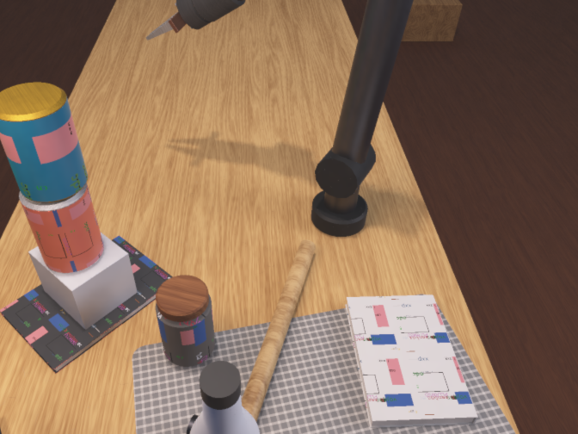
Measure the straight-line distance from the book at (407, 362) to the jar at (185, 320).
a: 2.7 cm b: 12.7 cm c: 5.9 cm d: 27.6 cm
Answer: d
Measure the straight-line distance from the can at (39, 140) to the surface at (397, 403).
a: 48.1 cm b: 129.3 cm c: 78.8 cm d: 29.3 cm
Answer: a
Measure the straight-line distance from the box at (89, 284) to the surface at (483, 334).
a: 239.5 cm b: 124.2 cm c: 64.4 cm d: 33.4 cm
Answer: b
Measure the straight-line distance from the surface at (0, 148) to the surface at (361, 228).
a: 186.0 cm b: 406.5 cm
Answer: a
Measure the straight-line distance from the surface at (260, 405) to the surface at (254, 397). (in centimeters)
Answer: 1.1 cm
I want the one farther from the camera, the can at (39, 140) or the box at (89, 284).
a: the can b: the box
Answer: b
